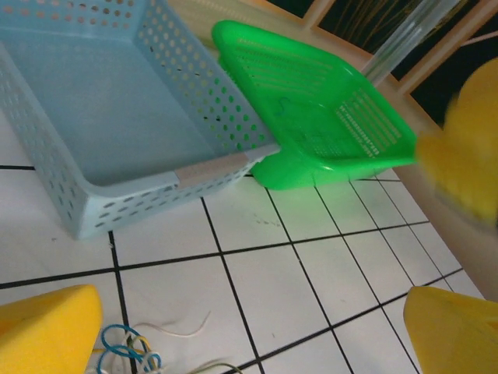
**quick check: the light blue basket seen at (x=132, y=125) left or right of the tool tip**
left

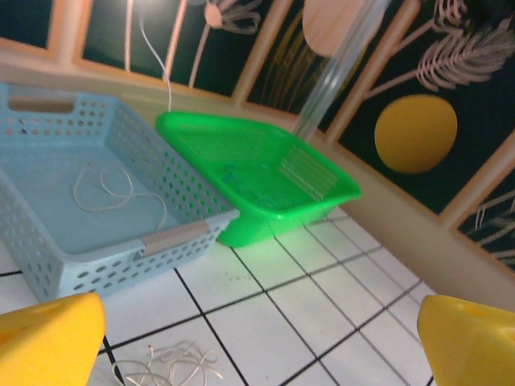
**quick check: the blue basket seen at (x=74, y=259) left or right of the tool tip**
left

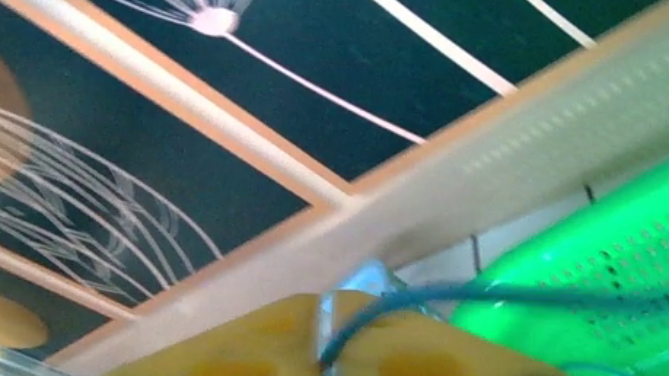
**quick check: the green basket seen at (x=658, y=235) left or right of the tool tip**
right

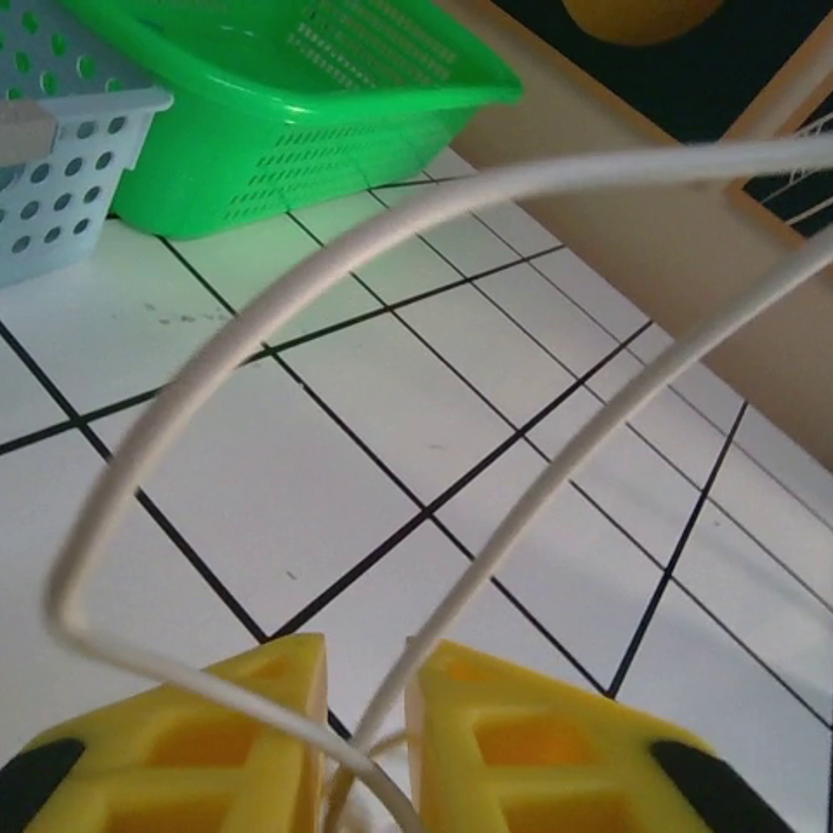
**quick check: the green plastic basket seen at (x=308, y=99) left or right of the tool tip**
left

